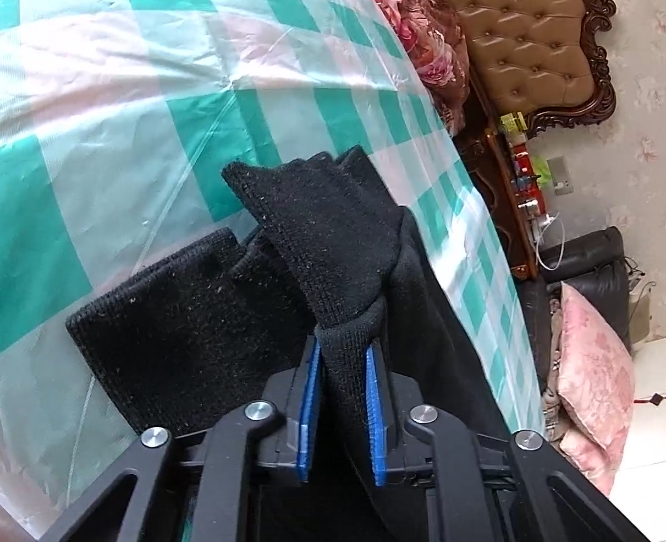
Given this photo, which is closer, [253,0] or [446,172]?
[253,0]

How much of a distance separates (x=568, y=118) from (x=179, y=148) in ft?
4.99

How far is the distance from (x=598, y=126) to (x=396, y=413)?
1.64 m

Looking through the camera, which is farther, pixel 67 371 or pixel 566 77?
pixel 566 77

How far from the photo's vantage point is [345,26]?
0.28 metres

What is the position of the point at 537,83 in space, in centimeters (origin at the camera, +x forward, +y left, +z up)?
(104.7, -81.9, 75.4)

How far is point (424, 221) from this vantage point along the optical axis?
1.084ft

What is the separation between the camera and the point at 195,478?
0.214 ft

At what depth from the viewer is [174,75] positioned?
0.12 metres

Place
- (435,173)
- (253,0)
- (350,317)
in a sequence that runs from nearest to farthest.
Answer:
(350,317), (253,0), (435,173)

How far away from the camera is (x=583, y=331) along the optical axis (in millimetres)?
941

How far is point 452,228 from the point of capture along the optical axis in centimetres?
39.4

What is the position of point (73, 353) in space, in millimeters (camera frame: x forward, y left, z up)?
(82, 81, -26)

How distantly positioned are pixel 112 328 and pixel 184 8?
0.16m

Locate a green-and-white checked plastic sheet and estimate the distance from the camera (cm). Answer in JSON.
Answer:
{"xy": [70, 119], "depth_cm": 8.5}

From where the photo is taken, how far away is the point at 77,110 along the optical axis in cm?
8.7

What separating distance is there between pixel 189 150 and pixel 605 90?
1.56m

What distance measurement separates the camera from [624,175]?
1095 millimetres
